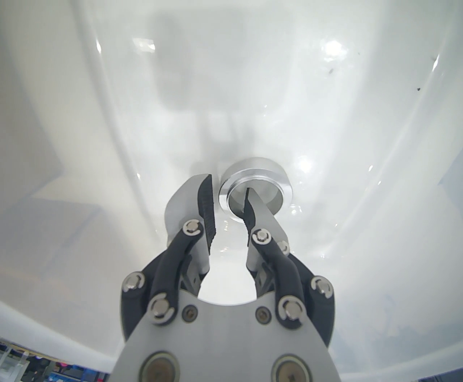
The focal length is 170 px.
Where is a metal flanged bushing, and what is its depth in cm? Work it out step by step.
Location: (261, 174)
Opposite edges: (218, 196), (288, 180)
Size in the image = √((288 - 218)² + (196 - 180)²) = 72 px
Actual size ≈ 4.7 cm
Depth = focal length × actual size / size in the image = 170 × 4.7 / 72 = 11.1 cm
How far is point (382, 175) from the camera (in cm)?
11.2
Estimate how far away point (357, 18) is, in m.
0.066
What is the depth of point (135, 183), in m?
0.129
